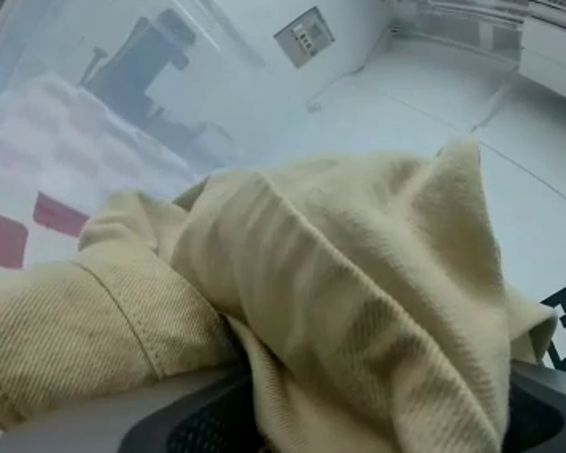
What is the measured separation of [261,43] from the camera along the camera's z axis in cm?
225.2

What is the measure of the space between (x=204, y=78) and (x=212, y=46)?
0.316m

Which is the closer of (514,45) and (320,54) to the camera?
(514,45)

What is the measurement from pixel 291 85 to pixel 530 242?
2.794 m

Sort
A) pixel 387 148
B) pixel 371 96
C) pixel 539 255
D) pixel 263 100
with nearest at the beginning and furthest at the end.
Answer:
pixel 539 255 → pixel 387 148 → pixel 371 96 → pixel 263 100

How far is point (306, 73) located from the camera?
8.496ft

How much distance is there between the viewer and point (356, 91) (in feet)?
8.198

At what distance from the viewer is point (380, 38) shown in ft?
8.078

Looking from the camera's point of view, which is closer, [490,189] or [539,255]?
[539,255]

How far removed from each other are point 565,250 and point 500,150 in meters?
0.894

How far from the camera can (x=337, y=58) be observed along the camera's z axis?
254.1 centimetres

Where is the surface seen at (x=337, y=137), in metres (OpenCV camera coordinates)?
(0.515, -0.914, 2.353)

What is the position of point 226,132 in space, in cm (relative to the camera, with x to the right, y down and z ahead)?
(-65.9, -103.4, 274.3)

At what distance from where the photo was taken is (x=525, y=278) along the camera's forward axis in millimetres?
902

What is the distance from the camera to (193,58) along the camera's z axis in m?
2.181

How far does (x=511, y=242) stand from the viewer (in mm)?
1029

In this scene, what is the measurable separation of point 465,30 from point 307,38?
1669 millimetres

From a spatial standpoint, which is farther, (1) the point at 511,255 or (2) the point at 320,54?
(2) the point at 320,54

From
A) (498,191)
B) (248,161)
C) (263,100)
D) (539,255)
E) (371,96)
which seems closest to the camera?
(539,255)

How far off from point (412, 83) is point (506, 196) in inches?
62.66

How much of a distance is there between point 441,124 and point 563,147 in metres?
1.023

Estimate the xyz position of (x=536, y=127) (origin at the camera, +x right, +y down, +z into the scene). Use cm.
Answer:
(185.0, -85.5, 111.4)

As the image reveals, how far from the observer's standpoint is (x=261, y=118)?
280.4 centimetres
